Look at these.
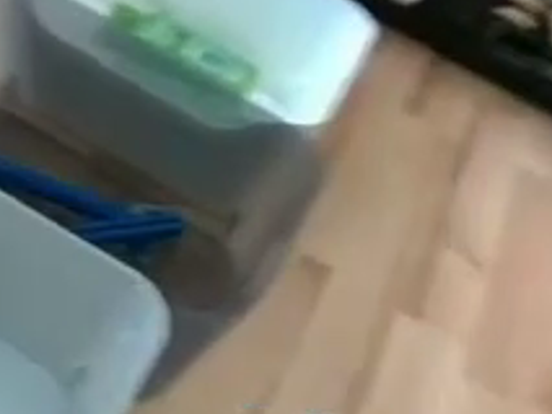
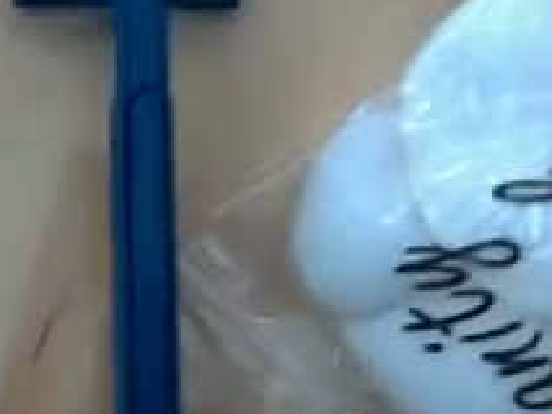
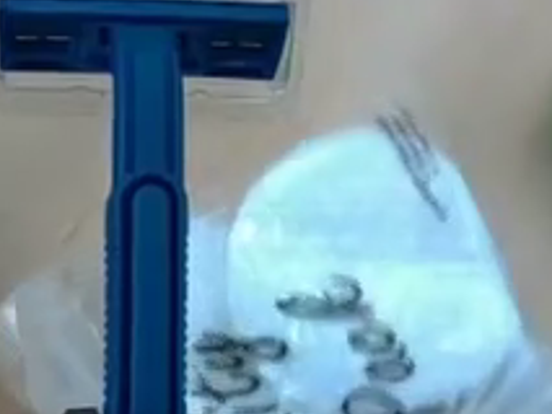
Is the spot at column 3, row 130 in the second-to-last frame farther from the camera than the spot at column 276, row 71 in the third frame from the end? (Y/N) N
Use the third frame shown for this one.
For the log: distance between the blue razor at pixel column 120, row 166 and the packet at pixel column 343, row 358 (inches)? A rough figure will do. 3
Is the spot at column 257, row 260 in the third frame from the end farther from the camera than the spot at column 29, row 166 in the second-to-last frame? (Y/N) Y
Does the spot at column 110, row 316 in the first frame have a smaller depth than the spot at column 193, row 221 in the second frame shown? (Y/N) N
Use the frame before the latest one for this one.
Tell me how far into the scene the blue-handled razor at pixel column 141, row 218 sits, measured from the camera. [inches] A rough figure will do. 5
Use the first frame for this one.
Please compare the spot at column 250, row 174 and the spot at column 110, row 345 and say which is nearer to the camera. spot at column 110, row 345
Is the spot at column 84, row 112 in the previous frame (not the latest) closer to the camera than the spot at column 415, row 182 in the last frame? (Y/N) Y
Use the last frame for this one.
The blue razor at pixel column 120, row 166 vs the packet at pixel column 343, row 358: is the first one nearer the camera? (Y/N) Y
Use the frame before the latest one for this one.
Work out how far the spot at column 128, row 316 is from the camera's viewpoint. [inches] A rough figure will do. 5
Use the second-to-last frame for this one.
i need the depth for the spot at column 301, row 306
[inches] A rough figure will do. 6
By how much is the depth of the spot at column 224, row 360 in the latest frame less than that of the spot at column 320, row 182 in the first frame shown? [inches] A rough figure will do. 15
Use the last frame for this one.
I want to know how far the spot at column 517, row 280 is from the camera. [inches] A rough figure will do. 9
